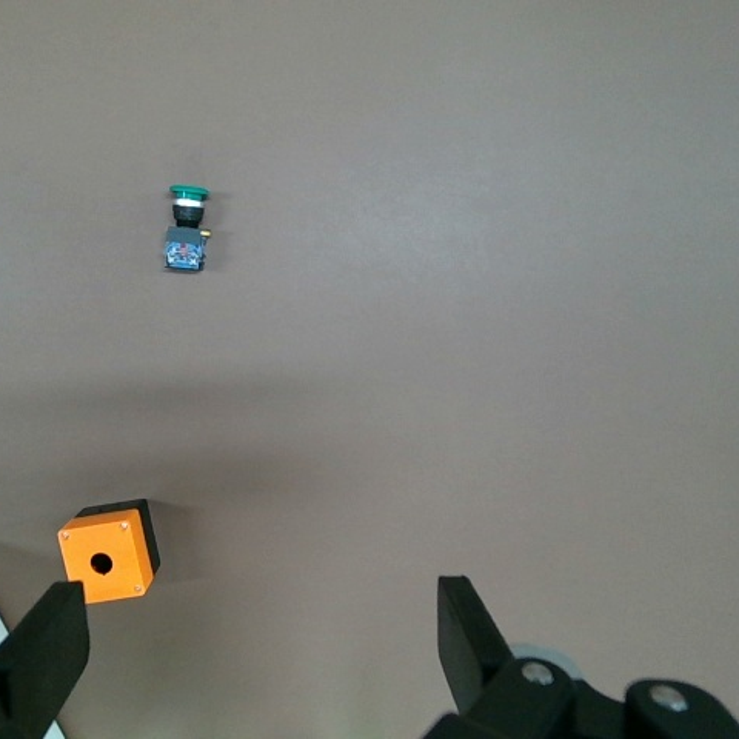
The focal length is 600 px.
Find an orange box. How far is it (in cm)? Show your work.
Pixel: (108, 553)
Edges: (63, 564), (153, 546)
Size in pixels = √((153 − 63)² + (564 − 546)²) = 92 px
Real size ≈ 8.6 cm
Distance from the camera = focal length × real size / size in pixels = 600 × 8.6 / 92 = 56.1 cm
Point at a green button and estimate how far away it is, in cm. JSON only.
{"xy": [187, 228], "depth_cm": 56.7}
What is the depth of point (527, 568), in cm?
64.0
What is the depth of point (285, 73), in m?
0.570
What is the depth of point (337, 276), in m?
0.598
